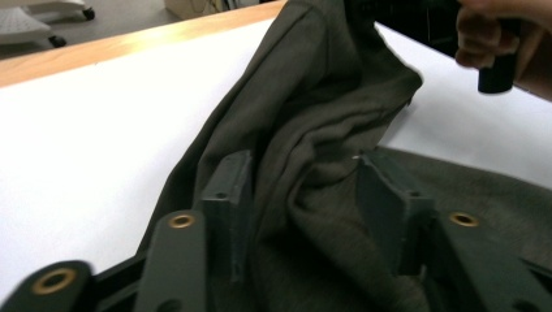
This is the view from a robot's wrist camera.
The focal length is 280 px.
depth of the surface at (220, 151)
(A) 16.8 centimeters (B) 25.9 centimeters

A

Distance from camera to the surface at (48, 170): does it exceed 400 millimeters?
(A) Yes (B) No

B

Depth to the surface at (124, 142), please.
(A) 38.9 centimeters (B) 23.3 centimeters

B

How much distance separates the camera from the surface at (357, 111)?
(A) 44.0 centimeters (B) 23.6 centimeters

B

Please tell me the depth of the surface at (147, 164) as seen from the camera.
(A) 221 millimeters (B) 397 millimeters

A

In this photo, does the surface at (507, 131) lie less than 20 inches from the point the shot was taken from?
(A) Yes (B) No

A

